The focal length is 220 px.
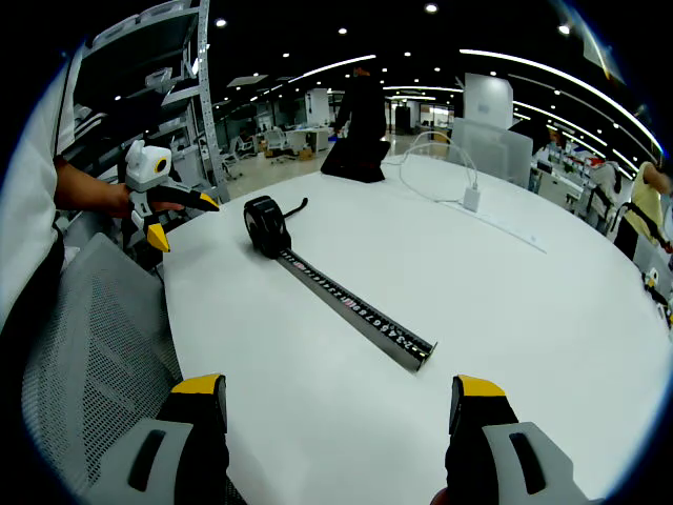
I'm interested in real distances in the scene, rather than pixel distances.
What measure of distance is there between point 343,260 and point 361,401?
0.193m

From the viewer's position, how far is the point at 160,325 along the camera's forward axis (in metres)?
0.232

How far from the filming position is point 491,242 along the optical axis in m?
0.330

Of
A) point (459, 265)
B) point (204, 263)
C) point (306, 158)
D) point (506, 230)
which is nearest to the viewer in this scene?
point (459, 265)

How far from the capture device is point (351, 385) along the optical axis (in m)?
0.171

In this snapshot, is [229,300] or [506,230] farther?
[506,230]

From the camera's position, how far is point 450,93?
12.022 feet

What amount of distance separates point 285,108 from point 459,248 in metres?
6.374

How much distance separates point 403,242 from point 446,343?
0.184 metres

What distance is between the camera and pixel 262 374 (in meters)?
0.181

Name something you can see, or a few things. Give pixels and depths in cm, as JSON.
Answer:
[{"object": "case", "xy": [265, 225], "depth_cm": 30.0}, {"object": "blade", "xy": [352, 307], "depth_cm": 23.1}]

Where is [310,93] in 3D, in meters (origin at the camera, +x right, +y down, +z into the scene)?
(-0.755, -4.510, 4.419)

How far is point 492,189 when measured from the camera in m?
0.563

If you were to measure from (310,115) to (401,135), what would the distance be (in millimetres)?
2366

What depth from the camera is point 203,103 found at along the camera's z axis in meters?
0.632

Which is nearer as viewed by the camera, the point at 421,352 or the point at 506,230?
the point at 421,352

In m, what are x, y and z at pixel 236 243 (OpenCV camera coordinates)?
(-0.187, -0.043, 0.370)

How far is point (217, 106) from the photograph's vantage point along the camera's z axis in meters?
3.897
